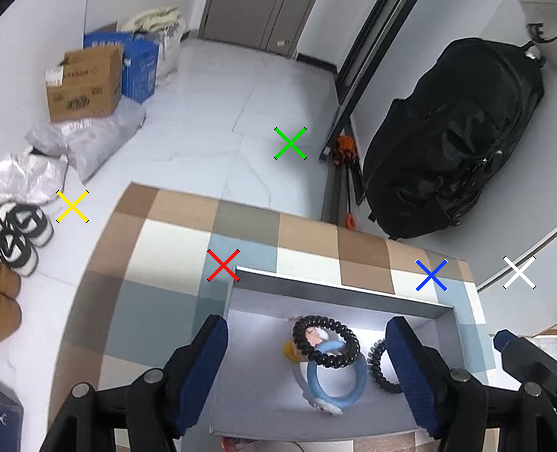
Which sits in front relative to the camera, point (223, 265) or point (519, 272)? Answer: point (223, 265)
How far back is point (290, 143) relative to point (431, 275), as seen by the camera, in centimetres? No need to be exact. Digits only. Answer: 85
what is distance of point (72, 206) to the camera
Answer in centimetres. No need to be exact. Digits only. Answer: 66
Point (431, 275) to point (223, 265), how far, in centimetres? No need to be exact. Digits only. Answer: 24
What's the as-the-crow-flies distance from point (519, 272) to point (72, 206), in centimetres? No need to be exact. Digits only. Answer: 112
